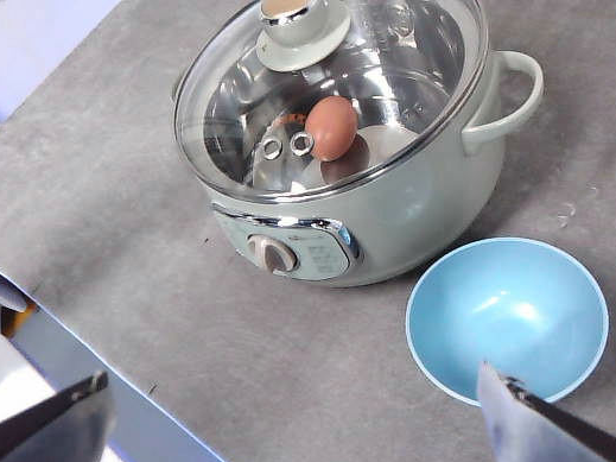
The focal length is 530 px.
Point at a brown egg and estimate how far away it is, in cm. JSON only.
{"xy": [332, 118], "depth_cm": 43.4}
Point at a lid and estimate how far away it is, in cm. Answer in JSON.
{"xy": [309, 95], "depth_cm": 47.8}
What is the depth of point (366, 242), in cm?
37.0
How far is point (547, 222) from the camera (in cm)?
42.0
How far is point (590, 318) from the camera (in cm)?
33.5
